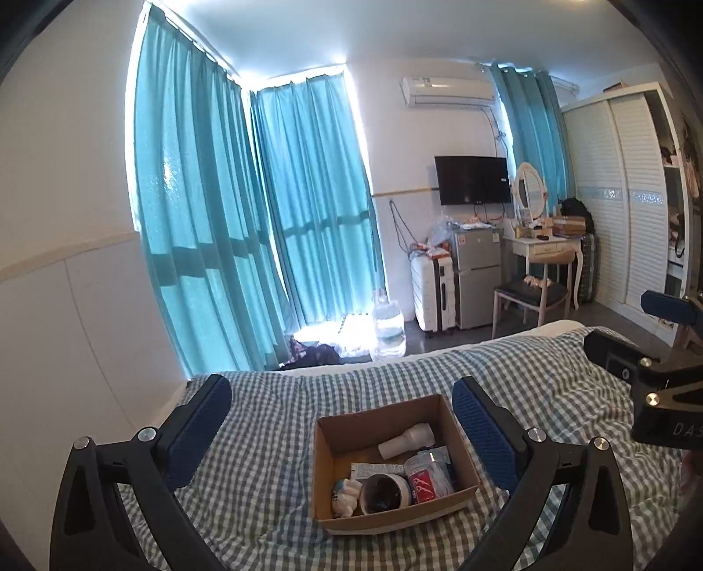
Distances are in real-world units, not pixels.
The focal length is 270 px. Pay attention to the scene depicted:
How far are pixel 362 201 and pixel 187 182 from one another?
5.075ft

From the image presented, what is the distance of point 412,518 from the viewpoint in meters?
0.26

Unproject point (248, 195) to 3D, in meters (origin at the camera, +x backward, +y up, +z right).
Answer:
(-1.796, 0.771, -0.677)

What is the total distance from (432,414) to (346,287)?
2097mm

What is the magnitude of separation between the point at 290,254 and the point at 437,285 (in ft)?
4.28

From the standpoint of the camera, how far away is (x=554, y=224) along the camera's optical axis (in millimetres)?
1844

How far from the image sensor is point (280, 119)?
200.9 centimetres

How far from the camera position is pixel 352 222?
2.32 m

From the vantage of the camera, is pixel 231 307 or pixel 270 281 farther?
pixel 270 281

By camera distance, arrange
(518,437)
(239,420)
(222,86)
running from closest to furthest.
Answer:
(518,437), (239,420), (222,86)

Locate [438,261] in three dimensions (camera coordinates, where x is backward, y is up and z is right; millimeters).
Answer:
(-1851, 284, 706)

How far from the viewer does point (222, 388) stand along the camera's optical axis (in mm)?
97

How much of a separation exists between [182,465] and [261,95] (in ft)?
9.21

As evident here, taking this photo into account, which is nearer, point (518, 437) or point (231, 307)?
point (518, 437)

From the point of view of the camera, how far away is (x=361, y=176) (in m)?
2.17

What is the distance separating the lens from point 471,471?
0.28m

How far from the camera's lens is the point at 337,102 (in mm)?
1940

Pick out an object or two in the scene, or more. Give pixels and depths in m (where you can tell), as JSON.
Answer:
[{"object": "white bottle", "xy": [406, 439], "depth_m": 0.411}, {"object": "wardrobe", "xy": [615, 197]}, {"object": "tape roll", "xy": [384, 491], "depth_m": 0.336}, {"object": "brown cardboard box", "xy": [324, 474], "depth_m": 0.353}, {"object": "red label", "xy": [425, 478], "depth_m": 0.305}]
